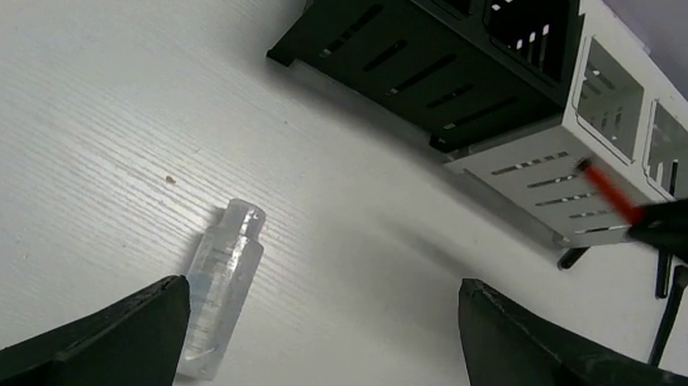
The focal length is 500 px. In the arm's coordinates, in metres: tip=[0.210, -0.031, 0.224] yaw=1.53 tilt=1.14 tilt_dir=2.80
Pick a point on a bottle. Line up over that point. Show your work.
Bottle: at (228, 253)
Going straight down, the gripper lands at: (162, 302)
Offset right in the picture: about 0.031 m
Offset up in the picture: about 0.030 m
Picture right, in the arm's axes = (cos(yaw), sin(yaw)) = (cos(1.53), sin(1.53)) = (0.041, 0.999)
Picture up, in the arm's axes = (-sin(yaw), cos(yaw)) = (-0.999, 0.041)
Move = offset right * picture right + offset up * picture up = 0.031 * (0.041, 0.999) + 0.030 * (-0.999, 0.041) = (-0.029, 0.032) m
Goal = tip + move = (0.210, -0.031) + (-0.029, 0.032) = (0.181, 0.001) m
Distance to move = sqrt((-0.029)^2 + 0.032^2) = 0.043 m
Lined up before moving (within 0.02 m)? 0.043 >= 0.02, so no
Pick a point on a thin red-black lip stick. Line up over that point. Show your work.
Thin red-black lip stick: at (634, 214)
Going straight down, the gripper lands at: (162, 302)
Offset right in the picture: about 0.268 m
Offset up in the picture: about 0.059 m
Picture right, in the arm's axes = (cos(yaw), sin(yaw)) = (cos(1.53), sin(1.53)) = (0.041, 0.999)
Picture up, in the arm's axes = (-sin(yaw), cos(yaw)) = (-0.999, 0.041)
Move = offset right * picture right + offset up * picture up = 0.268 * (0.041, 0.999) + 0.059 * (-0.999, 0.041) = (-0.048, 0.270) m
Goal = tip + move = (0.210, -0.031) + (-0.048, 0.270) = (0.162, 0.239) m
Distance to move = sqrt((-0.048)^2 + 0.270^2) = 0.274 m
Lined up before moving (within 0.02 m)? 0.274 >= 0.02, so no
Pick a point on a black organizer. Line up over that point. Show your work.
Black organizer: at (445, 22)
Going straight down, the gripper lands at: (162, 302)
Offset right in the picture: about 0.128 m
Offset up in the picture: about 0.170 m
Picture right, in the arm's axes = (cos(yaw), sin(yaw)) = (cos(1.53), sin(1.53)) = (0.041, 0.999)
Picture up, in the arm's axes = (-sin(yaw), cos(yaw)) = (-0.999, 0.041)
Move = offset right * picture right + offset up * picture up = 0.128 * (0.041, 0.999) + 0.170 * (-0.999, 0.041) = (-0.165, 0.135) m
Goal = tip + move = (0.210, -0.031) + (-0.165, 0.135) = (0.045, 0.104) m
Distance to move = sqrt((-0.165)^2 + 0.135^2) = 0.213 m
Lined up before moving (within 0.02 m)? 0.213 >= 0.02, so no
